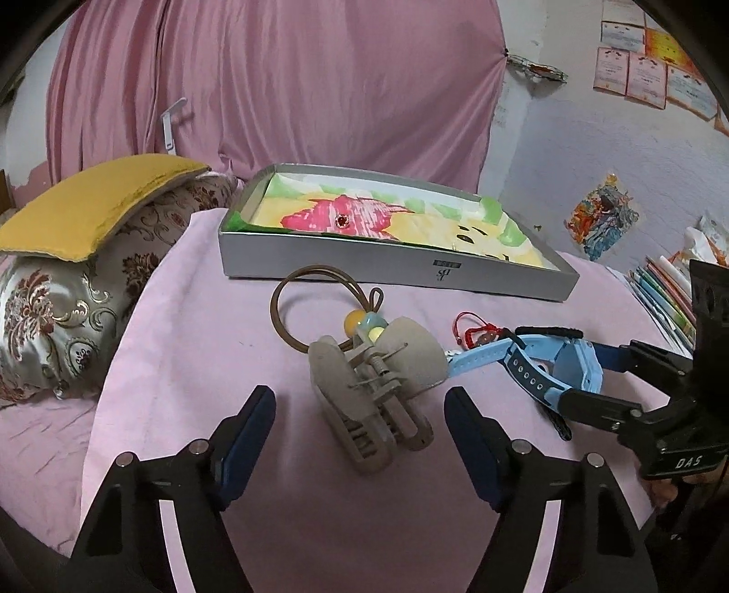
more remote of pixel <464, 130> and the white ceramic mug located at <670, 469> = Not found
foreground pick, pixel <254, 523> vs the silver box located at <392, 268> = pixel <254, 523>
